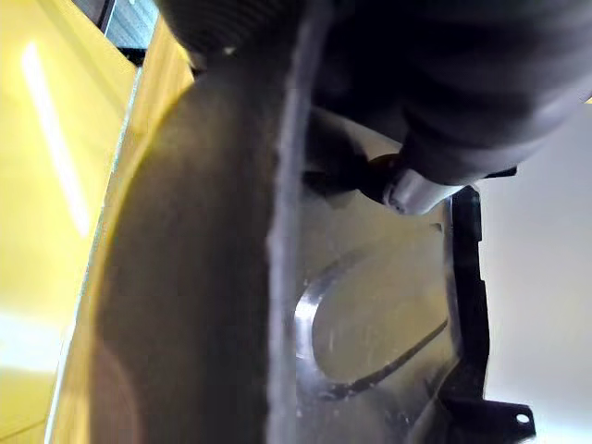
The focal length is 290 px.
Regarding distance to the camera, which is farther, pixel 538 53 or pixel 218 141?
pixel 218 141

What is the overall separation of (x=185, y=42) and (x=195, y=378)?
0.073 metres

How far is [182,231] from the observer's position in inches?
2.52

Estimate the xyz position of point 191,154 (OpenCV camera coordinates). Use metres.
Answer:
(-0.025, -0.020, 0.065)

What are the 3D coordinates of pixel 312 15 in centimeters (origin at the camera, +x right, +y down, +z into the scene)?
(0.2, -4.5, 5.7)

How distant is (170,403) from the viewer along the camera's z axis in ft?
0.205

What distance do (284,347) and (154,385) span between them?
29mm

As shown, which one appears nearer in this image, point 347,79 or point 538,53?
point 538,53

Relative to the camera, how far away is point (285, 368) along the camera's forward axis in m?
0.073

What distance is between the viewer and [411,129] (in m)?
0.067

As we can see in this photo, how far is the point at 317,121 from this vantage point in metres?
0.095

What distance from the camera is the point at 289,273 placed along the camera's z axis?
94 mm

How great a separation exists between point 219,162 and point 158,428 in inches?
2.39

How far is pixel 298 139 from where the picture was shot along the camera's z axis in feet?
0.222

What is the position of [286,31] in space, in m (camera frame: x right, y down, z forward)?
(-0.003, -0.043, 0.059)

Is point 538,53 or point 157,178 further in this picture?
point 157,178

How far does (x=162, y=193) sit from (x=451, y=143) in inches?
2.59

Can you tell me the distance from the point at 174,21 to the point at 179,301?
60 mm

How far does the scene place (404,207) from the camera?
101mm

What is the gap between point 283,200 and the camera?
65 millimetres
